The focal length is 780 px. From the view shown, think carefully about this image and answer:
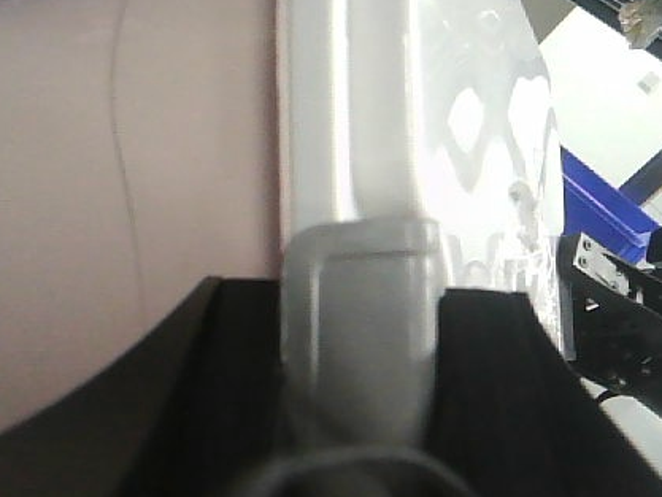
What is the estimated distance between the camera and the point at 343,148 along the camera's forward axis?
111 millimetres

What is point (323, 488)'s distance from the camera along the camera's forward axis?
0.316ft

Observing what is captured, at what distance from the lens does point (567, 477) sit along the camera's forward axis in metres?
0.076

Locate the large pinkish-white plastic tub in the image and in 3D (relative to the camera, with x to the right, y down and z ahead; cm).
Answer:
[65, 180], at (-4.9, -1.3, 14.5)

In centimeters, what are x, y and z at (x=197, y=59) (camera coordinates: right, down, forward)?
(-2.3, -3.3, 13.5)

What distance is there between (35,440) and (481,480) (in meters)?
0.042

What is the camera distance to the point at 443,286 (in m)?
0.103

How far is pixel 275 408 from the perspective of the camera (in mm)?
88

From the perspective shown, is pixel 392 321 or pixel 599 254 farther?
pixel 599 254

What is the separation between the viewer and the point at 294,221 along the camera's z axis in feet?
0.355

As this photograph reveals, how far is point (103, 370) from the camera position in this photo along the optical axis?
89 mm

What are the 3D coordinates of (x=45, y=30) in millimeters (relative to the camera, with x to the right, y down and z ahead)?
(-57, -44, 156)

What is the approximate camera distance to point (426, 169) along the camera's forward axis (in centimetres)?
11.4

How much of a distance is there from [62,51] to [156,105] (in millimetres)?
28

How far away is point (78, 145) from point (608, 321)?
13.15 inches

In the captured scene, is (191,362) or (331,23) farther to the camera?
(331,23)

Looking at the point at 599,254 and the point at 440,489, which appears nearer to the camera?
the point at 440,489

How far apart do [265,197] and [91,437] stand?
0.183 ft
